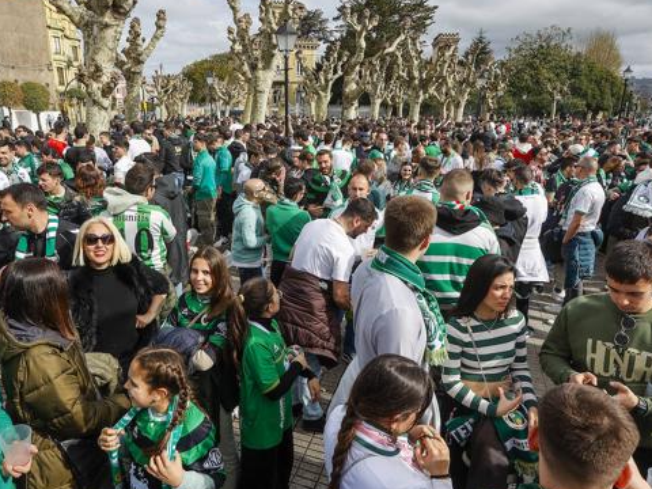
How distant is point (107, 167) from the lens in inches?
352

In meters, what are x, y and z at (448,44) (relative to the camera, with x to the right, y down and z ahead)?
(11.53, -19.07, 44.74)

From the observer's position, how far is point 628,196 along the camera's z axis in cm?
594

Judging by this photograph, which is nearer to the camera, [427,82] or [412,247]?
[412,247]

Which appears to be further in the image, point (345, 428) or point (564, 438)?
point (345, 428)

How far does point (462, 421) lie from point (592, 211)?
4.26 m

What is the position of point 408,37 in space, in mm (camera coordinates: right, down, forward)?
(6016, -15441, 34751)

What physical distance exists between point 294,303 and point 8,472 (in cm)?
212

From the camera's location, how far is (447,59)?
43070mm

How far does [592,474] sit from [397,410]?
1.93 feet

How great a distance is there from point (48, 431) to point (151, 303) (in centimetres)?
141

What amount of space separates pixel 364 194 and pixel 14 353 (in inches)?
153

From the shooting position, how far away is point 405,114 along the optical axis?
6443 centimetres

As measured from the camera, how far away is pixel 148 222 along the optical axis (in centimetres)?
415

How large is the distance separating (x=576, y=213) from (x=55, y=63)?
6222 cm

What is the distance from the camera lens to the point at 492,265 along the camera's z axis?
104 inches

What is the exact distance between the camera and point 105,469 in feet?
7.97

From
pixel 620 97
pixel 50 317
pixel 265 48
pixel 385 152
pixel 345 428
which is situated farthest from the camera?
pixel 620 97

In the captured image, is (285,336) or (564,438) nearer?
(564,438)

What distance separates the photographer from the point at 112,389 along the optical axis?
2609mm

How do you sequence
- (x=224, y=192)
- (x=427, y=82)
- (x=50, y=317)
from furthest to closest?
(x=427, y=82), (x=224, y=192), (x=50, y=317)

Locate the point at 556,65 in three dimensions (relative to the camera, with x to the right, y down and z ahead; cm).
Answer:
(2552, -2005, 5389)

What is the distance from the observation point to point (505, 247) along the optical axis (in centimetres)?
458
